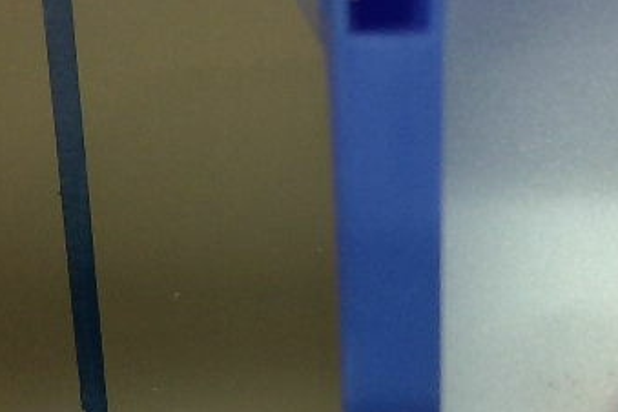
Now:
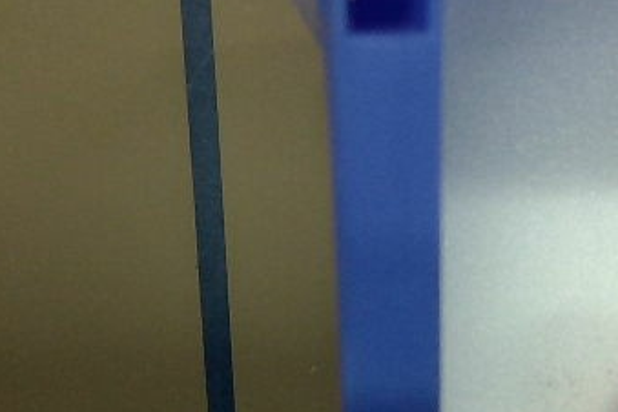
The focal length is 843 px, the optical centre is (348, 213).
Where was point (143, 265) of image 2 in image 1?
[7, 191]
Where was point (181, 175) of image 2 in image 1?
[41, 103]
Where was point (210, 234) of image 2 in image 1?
[72, 161]
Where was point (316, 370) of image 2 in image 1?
[179, 298]
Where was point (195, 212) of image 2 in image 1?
[57, 139]
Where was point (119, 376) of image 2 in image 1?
out of view
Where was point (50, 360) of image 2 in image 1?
out of view
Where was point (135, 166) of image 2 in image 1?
out of view
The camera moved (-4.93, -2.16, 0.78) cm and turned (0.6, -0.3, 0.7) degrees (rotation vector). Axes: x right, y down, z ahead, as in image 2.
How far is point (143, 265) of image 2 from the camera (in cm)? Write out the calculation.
Same point in image 1: (7, 191)
Lens distortion: small
Corrected for the turn = (7, 191) rotated by (-0.6, 0.3, -0.7) degrees = (12, 204)
Disparity in x = 12 - 143 = -131 px
Pixels from centre = 12 - 348 = -336 px
Depth = (focal length · move right - pixels from centre · move ahead) / disparity = (843 · (-4.93) - (-336) · 0.78) / (-131) = (-4155.99 - (-262.08)) / (-131) = -3893.91 / (-131) = 29.7 cm
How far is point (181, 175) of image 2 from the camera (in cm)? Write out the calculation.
Same point in image 1: (41, 103)
Lens distortion: small
Corrected for the turn = (41, 103) rotated by (-0.6, 0.3, -0.7) degrees = (45, 116)
Disparity in x = 45 - 181 = -136 px
Pixels from centre = 45 - 348 = -303 px
Depth = (focal length · move right - pixels from centre · move ahead) / disparity = (843 · (-4.93) - (-303) · 0.78) / (-136) = (-4155.99 - (-236.34)) / (-136) = -3919.65 / (-136) = 28.8 cm
